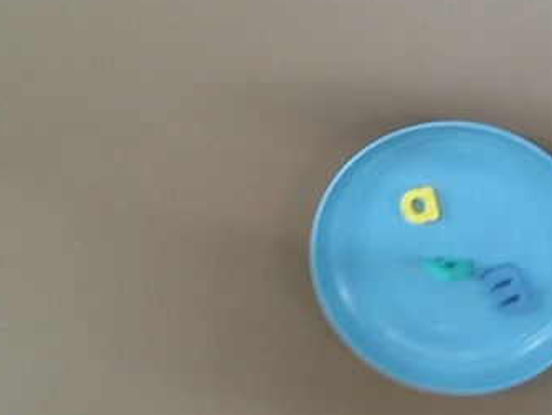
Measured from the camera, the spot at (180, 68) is 47.7 cm away.
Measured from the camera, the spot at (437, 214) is 42.5 cm away.
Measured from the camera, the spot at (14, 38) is 51.9 cm away.
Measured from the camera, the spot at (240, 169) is 48.2 cm away.
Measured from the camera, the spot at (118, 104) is 50.3 cm away.
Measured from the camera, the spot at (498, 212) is 41.6 cm away.
